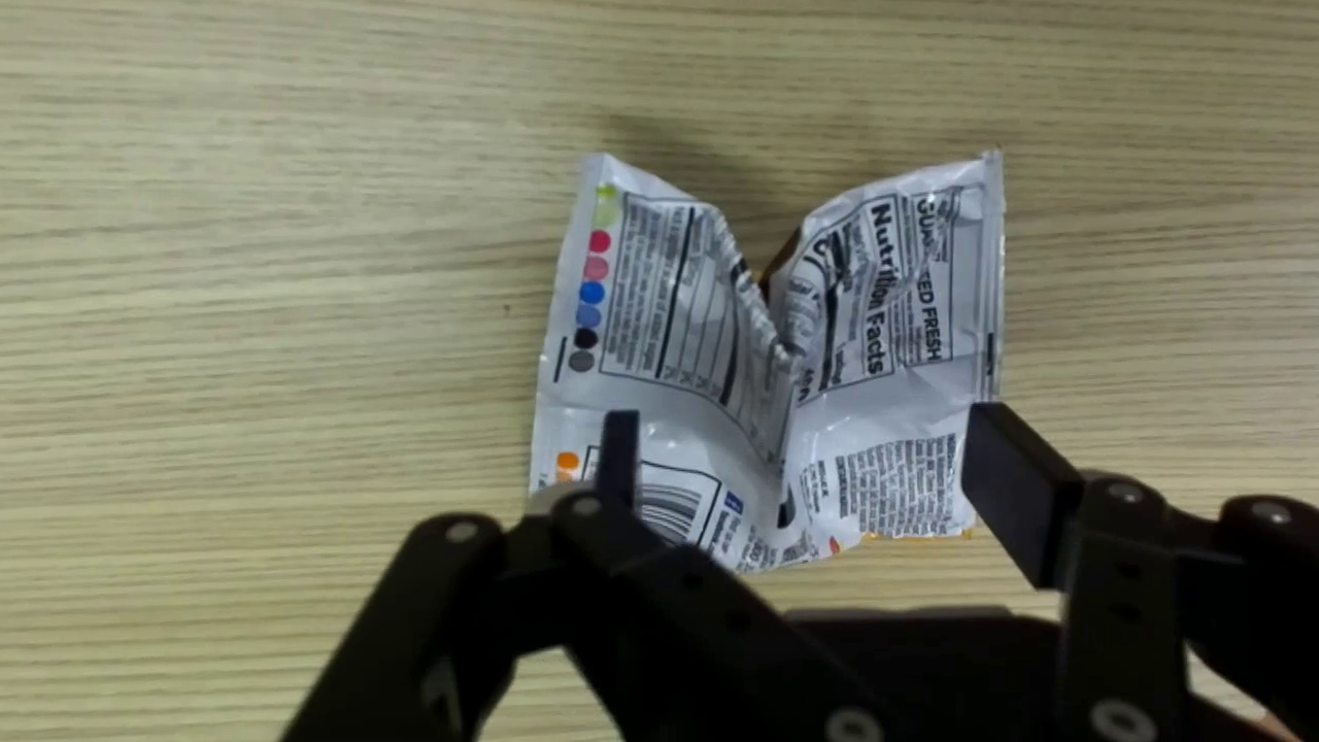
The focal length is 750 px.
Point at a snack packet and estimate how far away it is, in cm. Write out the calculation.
Position in the image: (804, 390)
Endpoints: (540, 361), (999, 361)
Span in the image = 999 − 540 = 459 px
Real span ≈ 11.0 cm
Depth = focal length × real span ÷ span in the image = 750 × 11.0 ÷ 459 = 18.0 cm
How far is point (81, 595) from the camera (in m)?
0.213
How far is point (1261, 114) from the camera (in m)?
0.196
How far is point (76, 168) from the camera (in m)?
0.172
